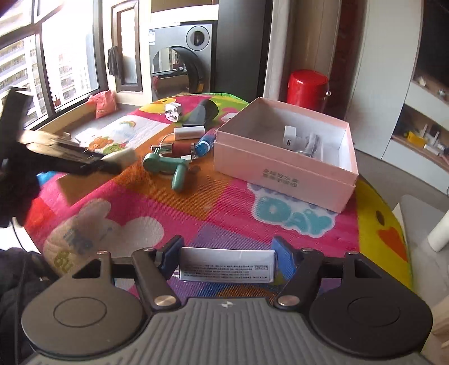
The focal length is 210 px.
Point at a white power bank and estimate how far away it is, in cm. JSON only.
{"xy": [189, 132], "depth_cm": 40.1}
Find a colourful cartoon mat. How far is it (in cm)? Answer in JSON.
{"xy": [224, 210], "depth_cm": 27.9}
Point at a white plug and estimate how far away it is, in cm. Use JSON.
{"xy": [174, 111], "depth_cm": 45.0}
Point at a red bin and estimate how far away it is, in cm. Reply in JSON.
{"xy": [307, 87], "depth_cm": 104.4}
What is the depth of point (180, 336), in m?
0.04
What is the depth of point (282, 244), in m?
0.12
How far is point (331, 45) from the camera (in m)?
1.07
